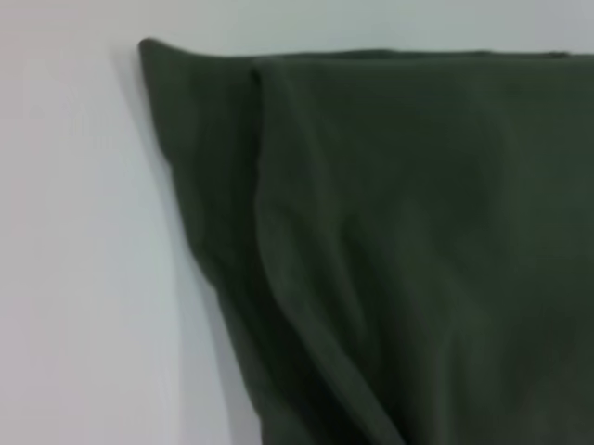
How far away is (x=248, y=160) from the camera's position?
25.9cm

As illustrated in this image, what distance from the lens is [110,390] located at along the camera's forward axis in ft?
0.651

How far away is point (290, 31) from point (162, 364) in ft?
0.626

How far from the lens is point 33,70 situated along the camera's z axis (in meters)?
0.248

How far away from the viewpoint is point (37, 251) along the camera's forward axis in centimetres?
21.3

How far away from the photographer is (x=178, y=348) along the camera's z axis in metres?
0.212

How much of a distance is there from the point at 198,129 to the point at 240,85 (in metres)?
0.035

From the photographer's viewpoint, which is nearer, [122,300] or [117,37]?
[122,300]

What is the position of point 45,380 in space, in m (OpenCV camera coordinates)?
(-0.083, 0.053, 0.194)

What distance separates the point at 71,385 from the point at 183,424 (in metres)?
0.041

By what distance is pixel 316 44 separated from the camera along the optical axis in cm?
30.9

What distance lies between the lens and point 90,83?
0.254 m

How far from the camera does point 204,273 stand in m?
0.229

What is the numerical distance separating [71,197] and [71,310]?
4.7cm

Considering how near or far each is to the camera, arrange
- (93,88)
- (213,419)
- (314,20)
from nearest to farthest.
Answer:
(213,419), (93,88), (314,20)

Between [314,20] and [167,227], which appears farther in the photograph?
[314,20]

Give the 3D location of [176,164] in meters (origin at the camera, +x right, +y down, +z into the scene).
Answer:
(-0.050, -0.027, 0.248)

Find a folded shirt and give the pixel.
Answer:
(417,231)
